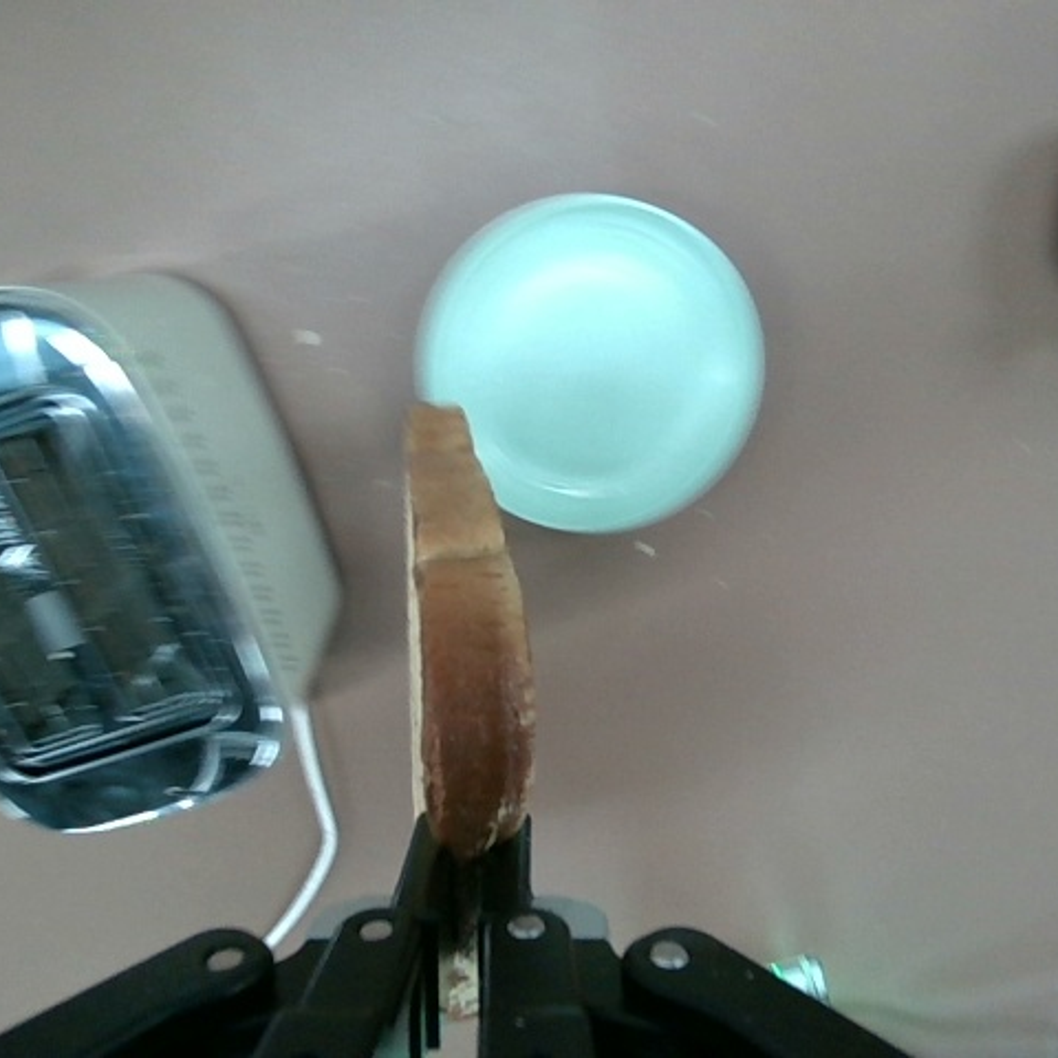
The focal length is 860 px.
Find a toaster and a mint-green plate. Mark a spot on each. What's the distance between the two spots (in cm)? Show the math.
Toaster: at (65, 508), depth ~ 36.7 cm
Mint-green plate: at (594, 336), depth ~ 52.0 cm
Offset across the image ~ 26.5 cm
Depth offset = 52.0 - 36.7 = 15.3 cm
Distance = sqrt(offset across the image**2 + depth offset**2) = sqrt(26.5**2 + 15.3**2) = 30.6 cm
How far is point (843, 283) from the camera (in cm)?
52.2
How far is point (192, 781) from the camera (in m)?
0.405
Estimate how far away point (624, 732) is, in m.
0.616
